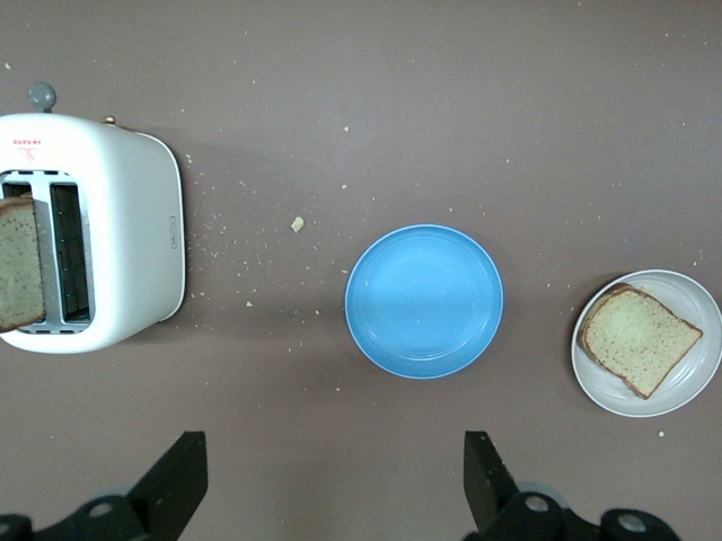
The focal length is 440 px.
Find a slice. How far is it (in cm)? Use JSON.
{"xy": [633, 335], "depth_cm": 55.8}
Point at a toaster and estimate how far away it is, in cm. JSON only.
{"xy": [102, 180], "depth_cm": 38.6}
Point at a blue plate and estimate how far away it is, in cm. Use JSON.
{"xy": [424, 292], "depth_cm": 56.2}
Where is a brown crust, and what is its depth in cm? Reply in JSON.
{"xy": [623, 286], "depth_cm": 55.4}
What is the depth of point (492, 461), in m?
0.126
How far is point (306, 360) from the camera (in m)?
0.581
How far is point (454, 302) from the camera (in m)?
0.564
